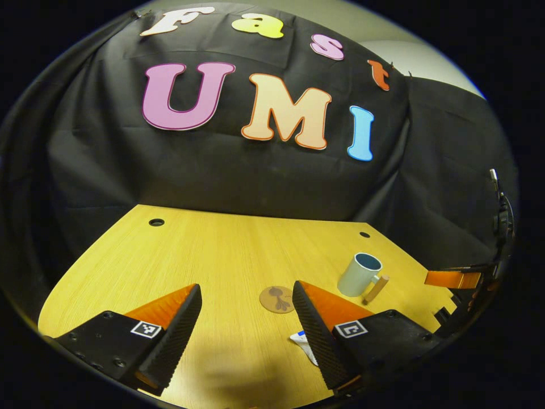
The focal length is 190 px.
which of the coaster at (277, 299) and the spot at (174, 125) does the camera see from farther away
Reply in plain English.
Of the coaster at (277, 299) and the spot at (174, 125), the one with the larger depth is the spot at (174, 125).

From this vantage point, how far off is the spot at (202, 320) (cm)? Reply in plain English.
The spot at (202, 320) has a depth from the camera of 24.4 cm.

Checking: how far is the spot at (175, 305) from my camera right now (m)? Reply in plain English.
Looking through the camera, the spot at (175, 305) is about 0.089 m away.

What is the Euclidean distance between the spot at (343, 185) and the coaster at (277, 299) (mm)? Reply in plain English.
The segment joining the spot at (343, 185) and the coaster at (277, 299) has a length of 647 mm.

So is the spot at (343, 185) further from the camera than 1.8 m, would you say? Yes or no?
no

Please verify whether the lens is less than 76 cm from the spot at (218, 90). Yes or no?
yes

